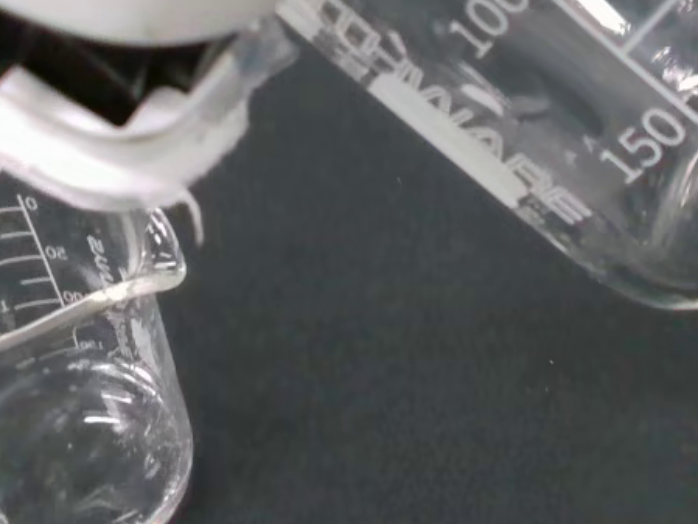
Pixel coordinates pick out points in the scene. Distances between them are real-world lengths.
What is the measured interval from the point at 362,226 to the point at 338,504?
103mm

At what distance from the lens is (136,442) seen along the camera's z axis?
0.256m

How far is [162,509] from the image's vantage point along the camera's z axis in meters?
0.250

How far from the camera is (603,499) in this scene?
0.255m

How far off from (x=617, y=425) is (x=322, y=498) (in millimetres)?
87

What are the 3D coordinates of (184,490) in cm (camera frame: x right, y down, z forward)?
(-4.4, 6.1, 25.5)

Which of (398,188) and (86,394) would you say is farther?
(398,188)

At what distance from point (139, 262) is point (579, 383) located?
14.4 centimetres

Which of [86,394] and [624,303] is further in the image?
[624,303]

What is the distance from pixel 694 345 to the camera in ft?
0.946

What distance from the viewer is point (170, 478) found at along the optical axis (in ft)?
0.833

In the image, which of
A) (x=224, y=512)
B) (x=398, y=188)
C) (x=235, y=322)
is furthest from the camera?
(x=398, y=188)

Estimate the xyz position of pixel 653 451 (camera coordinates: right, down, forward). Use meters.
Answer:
(0.086, 0.053, 0.264)

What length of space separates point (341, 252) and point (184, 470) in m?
0.092

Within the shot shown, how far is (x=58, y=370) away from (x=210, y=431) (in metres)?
0.045

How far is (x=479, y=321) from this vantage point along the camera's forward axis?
295 millimetres

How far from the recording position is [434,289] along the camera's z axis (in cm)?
30.2

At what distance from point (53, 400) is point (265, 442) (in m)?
0.058

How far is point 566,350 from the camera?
0.942 ft

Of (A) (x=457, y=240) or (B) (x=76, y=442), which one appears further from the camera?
(A) (x=457, y=240)

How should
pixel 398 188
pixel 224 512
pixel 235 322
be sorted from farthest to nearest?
pixel 398 188, pixel 235 322, pixel 224 512

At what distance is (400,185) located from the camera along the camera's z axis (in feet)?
1.093

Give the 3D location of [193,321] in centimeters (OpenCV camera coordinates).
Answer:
(-4.8, 1.8, 29.4)
